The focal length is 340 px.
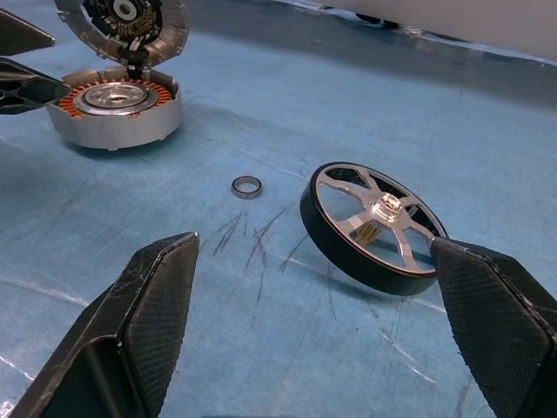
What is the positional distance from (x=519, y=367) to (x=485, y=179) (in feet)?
0.792

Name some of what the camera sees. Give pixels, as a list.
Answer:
- small metal ring (246, 185)

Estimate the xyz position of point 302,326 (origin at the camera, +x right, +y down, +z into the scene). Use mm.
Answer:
(12, 54, 157)

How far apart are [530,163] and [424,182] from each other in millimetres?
117

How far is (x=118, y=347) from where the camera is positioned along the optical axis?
5.8 centimetres

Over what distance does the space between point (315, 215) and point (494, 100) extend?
0.355 m

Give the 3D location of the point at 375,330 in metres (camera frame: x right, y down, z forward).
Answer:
(0.046, 0.056, 0.158)

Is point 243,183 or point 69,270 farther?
point 243,183

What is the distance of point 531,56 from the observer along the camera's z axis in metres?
0.530

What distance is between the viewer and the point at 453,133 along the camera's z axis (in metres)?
0.326

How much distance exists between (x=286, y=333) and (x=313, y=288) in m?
0.029

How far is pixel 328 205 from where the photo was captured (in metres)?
0.218

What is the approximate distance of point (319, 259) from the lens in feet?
0.620

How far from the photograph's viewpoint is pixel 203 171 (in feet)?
0.794

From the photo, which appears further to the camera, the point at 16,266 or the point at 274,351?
the point at 16,266

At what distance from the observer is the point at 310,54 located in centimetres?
46.0

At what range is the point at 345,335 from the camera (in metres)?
0.155

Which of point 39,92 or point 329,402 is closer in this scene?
point 329,402
